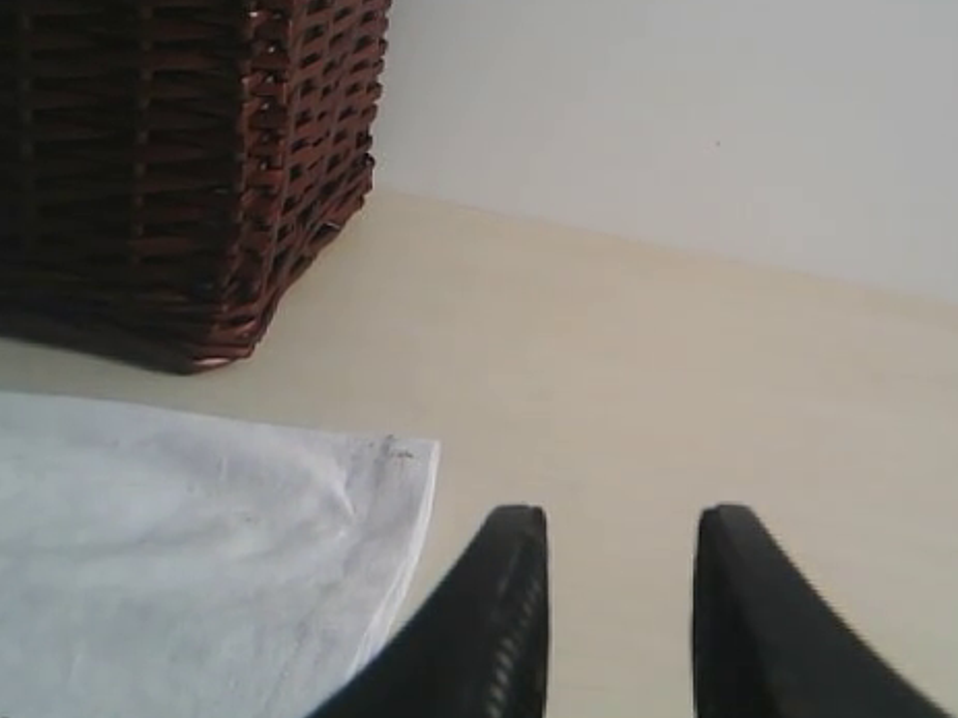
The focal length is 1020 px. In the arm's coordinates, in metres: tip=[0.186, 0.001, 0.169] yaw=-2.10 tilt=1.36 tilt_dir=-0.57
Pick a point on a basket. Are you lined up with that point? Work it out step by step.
Basket: at (147, 87)
Spot straight below the gripper: below the image
Error right in the image: about -0.165 m
Error up in the image: about 0.300 m
Image right, in the arm's axes = (cos(yaw), sin(yaw)) = (cos(-2.10), sin(-2.10)) = (-0.505, -0.863)
Image up, in the arm's axes = (-sin(yaw), cos(yaw)) = (0.863, -0.505)
Move = error right * image right + error up * image up = -0.165 * (-0.505, -0.863) + 0.300 * (0.863, -0.505) = (0.342, -0.009) m
Target = tip + move = (0.186, 0.001) + (0.342, -0.009) = (0.528, -0.008) m
Distance to move = sqrt(0.342^2 + (-0.009)^2) = 0.342 m
Lined up (within 0.02 m)? 0.342 >= 0.02, so no
